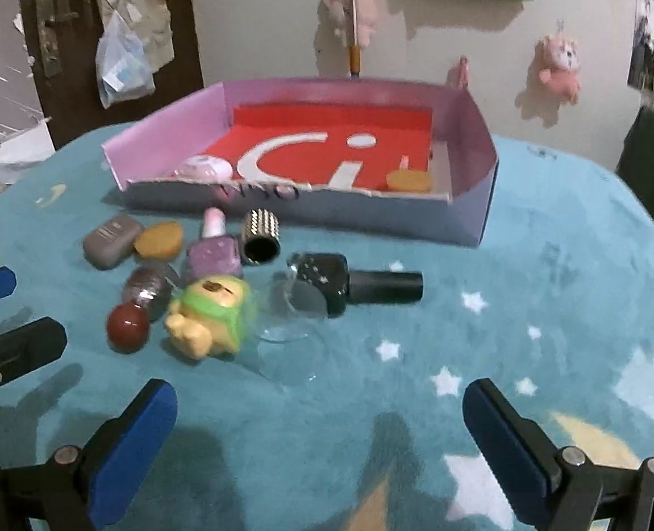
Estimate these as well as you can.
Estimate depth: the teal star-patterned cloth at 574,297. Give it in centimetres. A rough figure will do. Close to 19 cm.
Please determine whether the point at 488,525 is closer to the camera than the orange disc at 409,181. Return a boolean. true
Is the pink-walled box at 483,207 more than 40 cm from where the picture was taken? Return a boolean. false
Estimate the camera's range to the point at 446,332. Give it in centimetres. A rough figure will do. The depth is 18 cm.
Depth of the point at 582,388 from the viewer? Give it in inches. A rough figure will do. Close to 5 in.
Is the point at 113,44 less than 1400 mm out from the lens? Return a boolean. true
